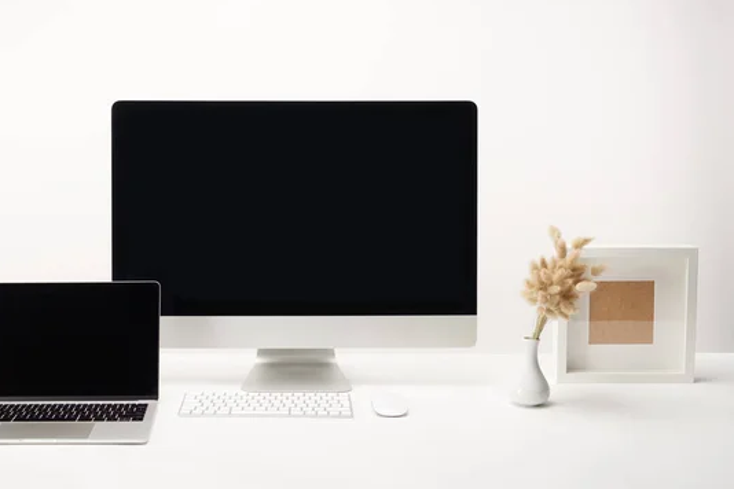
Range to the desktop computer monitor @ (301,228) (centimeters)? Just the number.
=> 181.1
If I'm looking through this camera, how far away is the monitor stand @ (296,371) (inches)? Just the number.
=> 73.7
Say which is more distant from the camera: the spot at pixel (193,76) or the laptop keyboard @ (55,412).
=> spot at pixel (193,76)
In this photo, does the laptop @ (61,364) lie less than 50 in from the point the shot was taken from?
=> Nope.
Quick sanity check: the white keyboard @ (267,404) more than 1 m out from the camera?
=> Yep.
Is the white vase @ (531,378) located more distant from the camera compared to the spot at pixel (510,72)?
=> Nope.
